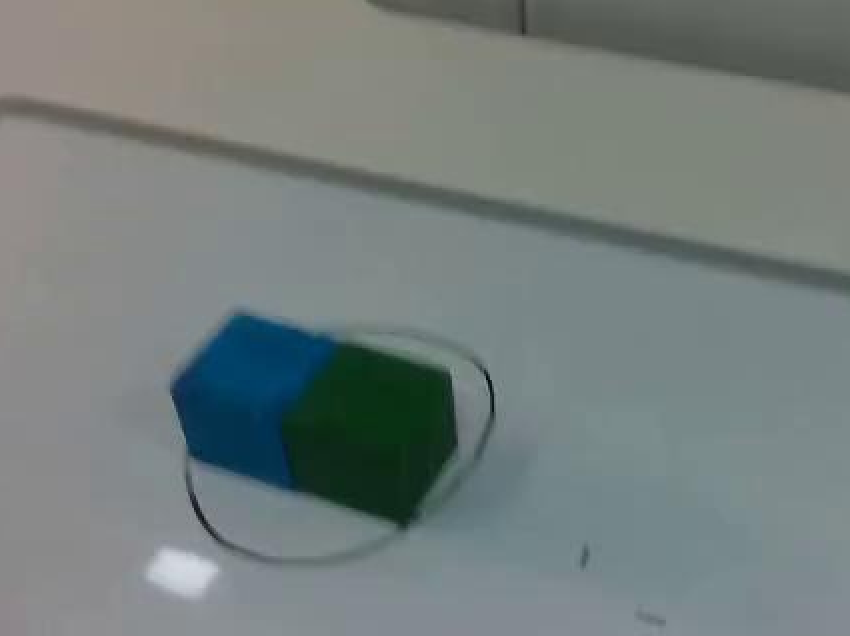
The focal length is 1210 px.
A point further along the ray from the green cube at x=371, y=431 past the blue cube at x=233, y=395 lies on which side of the blue cube at x=233, y=395, right or left?
a. left b. right
Answer:
a. left
Counting the blue cube at x=233, y=395 and the green cube at x=371, y=431, how many lie further left in the image than the green cube at x=371, y=431: none or one?
a. one b. none
Answer:
a. one
